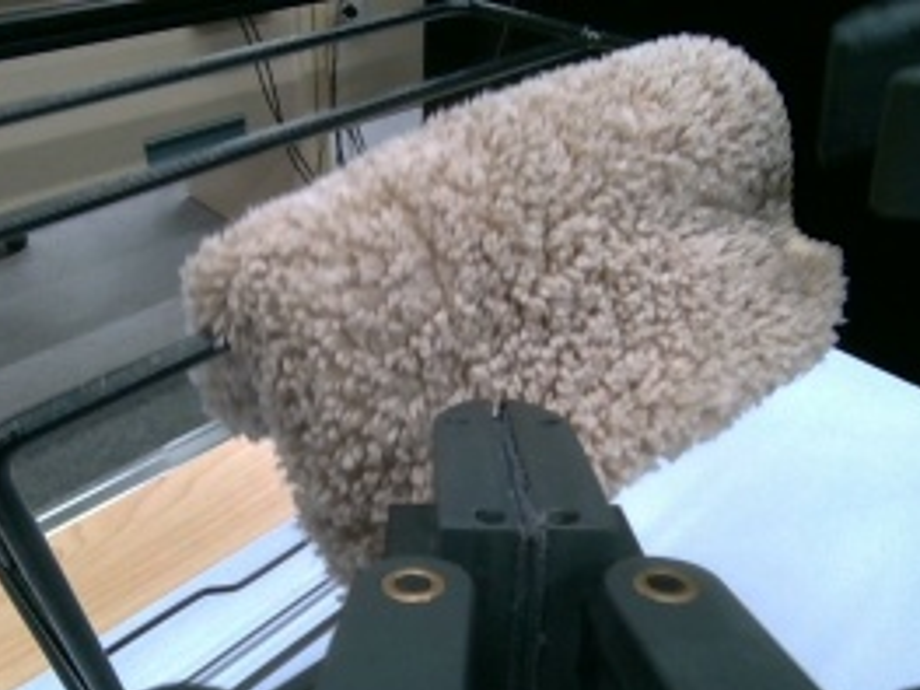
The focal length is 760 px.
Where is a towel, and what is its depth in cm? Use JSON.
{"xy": [515, 285], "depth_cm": 14.0}
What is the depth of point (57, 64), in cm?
114.2
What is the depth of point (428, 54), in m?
1.350
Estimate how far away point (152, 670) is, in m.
0.349
